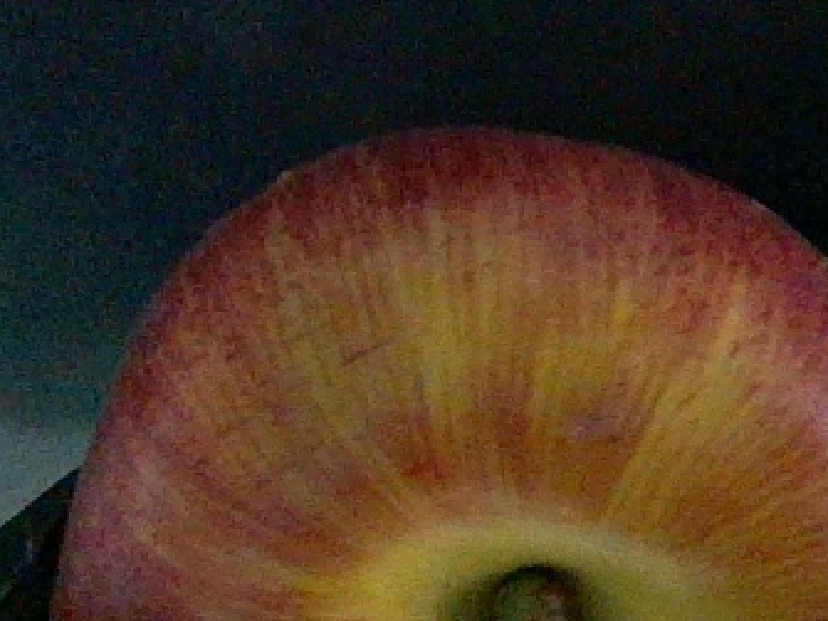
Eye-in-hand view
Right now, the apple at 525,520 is 3 cm from the gripper tips.
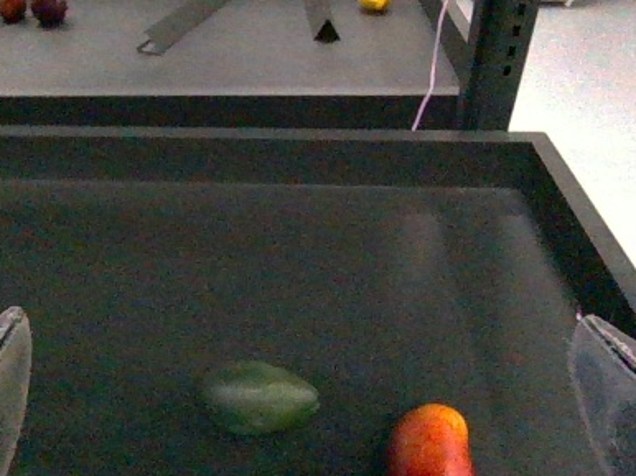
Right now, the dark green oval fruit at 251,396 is 45 cm from the gripper tips.
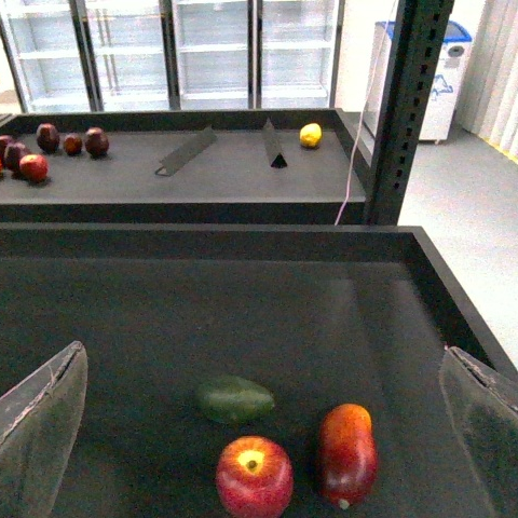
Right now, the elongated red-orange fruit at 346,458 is 42 cm from the gripper tips.
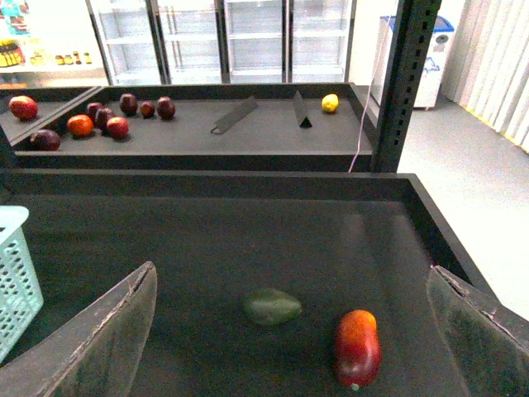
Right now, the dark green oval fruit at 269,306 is 45 cm from the gripper tips.
